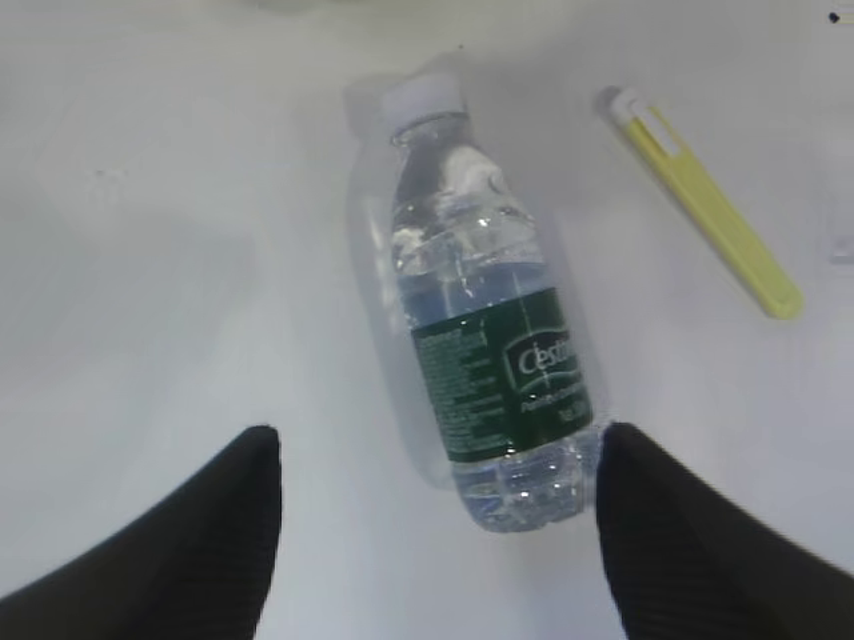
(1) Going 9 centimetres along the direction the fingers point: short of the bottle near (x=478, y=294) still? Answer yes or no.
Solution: yes
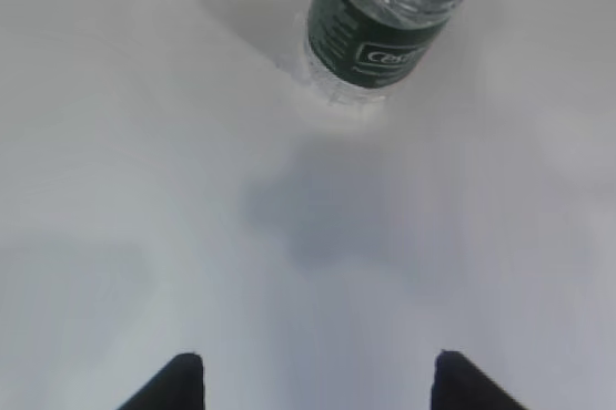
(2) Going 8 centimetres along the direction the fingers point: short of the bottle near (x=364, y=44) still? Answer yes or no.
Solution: yes
